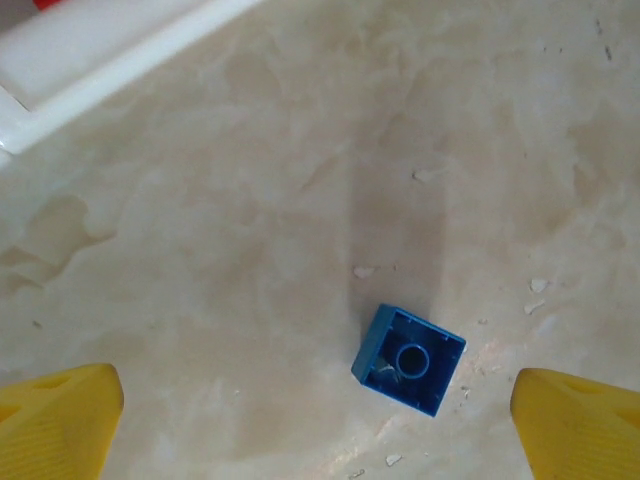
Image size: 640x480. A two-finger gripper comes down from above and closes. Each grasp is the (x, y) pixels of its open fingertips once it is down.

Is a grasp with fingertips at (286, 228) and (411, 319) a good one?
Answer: No

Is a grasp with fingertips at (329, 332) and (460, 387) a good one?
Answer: Yes

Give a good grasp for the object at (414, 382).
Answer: [[341, 325], [455, 379]]

